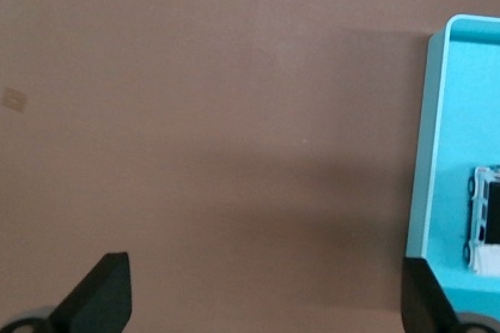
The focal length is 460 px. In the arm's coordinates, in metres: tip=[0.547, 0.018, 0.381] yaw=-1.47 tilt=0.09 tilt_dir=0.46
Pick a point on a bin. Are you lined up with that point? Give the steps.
Bin: at (432, 158)
Where the gripper would land: (299, 141)
Offset right in the picture: about 0.132 m
Offset up in the picture: about -0.007 m
Picture right, in the arm's axes = (cos(yaw), sin(yaw)) = (cos(-1.47), sin(-1.47)) = (0.101, -0.995)
Picture up, in the arm's axes = (-sin(yaw), cos(yaw)) = (0.995, 0.101)
Move = offset right * picture right + offset up * picture up = 0.132 * (0.101, -0.995) + (-0.007) * (0.995, 0.101) = (0.006, -0.132) m
New position = tip + move = (0.547, 0.018) + (0.006, -0.132) = (0.553, -0.114) m
Length of the move = sqrt(0.006^2 + (-0.132)^2) = 0.132 m
Lined up (within 0.02 m)? 0.132 >= 0.02, so no
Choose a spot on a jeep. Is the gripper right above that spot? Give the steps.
Jeep: at (497, 219)
Where the gripper would land: (299, 141)
Offset right in the picture: about 0.214 m
Offset up in the picture: about -0.082 m
Picture right, in the arm's axes = (cos(yaw), sin(yaw)) = (cos(-1.47), sin(-1.47)) = (0.101, -0.995)
Picture up, in the arm's axes = (-sin(yaw), cos(yaw)) = (0.995, 0.101)
Move = offset right * picture right + offset up * picture up = 0.214 * (0.101, -0.995) + (-0.082) * (0.995, 0.101) = (-0.060, -0.221) m
New position = tip + move = (0.547, 0.018) + (-0.060, -0.221) = (0.487, -0.203) m
Length of the move = sqrt((-0.060)^2 + (-0.221)^2) = 0.229 m
Lined up (within 0.02 m)? 0.229 >= 0.02, so no
